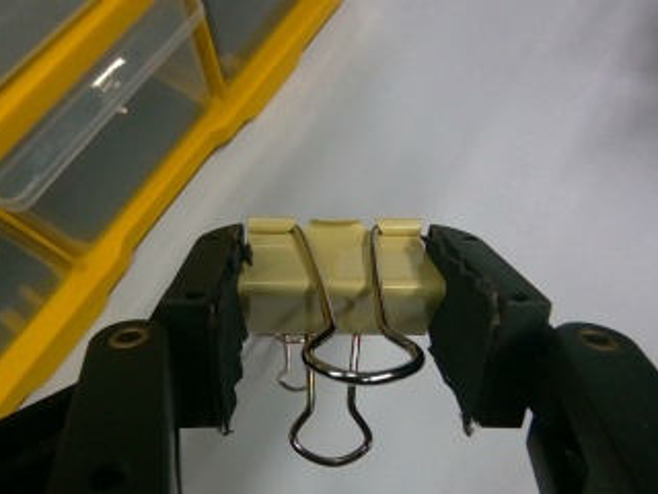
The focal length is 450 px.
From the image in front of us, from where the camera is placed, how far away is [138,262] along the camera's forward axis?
0.24 m

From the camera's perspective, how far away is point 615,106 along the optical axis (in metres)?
0.29

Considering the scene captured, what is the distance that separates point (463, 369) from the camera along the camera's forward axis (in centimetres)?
7.9

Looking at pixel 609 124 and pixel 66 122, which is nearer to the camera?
pixel 66 122

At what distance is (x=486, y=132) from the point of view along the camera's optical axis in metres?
0.28

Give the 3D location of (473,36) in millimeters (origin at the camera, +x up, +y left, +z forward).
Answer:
(141, -96, 306)

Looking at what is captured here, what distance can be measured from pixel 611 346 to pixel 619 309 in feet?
0.68

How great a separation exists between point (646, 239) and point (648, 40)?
0.474 ft

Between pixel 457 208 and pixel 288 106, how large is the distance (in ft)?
0.40

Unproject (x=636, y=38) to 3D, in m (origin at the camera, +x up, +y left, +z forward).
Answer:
(0.137, -0.200, 0.307)

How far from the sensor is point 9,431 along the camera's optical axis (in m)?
0.06

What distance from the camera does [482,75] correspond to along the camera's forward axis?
29.4 centimetres

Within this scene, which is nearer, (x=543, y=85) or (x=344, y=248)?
(x=344, y=248)

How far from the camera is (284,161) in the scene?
26.8 cm

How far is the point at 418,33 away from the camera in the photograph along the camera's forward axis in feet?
1.00

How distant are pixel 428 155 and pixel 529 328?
21.5 cm

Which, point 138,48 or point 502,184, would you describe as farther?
point 502,184

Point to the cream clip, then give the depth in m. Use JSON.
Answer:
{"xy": [336, 278], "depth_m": 0.086}
